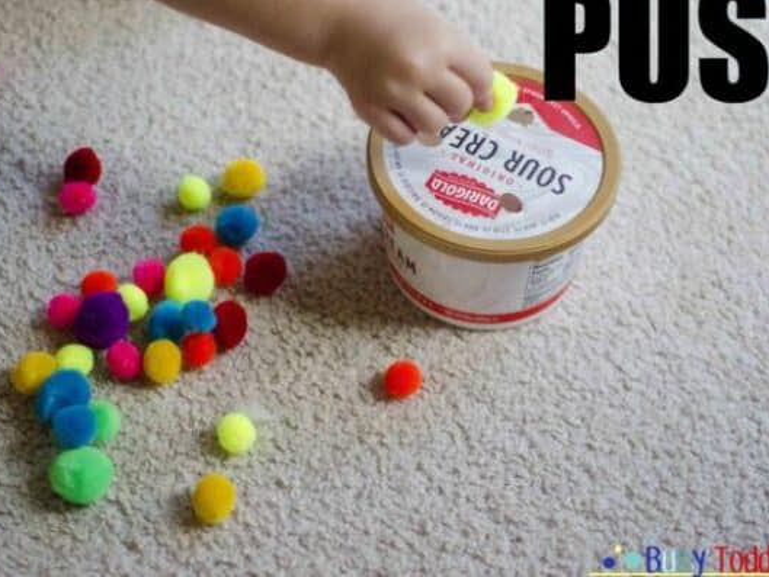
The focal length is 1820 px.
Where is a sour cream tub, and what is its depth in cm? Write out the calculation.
Position in the image: (497, 207)
Opposite edges: (401, 288), (602, 116)
Span in pixels = √((602 - 401)² + (288 - 116)²) = 265 px
True span ≈ 12.0 cm
Depth = focal length × true span / span in pixels = 1820 × 12.0 / 265 = 82.4 cm
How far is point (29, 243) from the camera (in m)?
0.890
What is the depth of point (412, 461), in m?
0.812
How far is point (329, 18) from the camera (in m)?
0.778
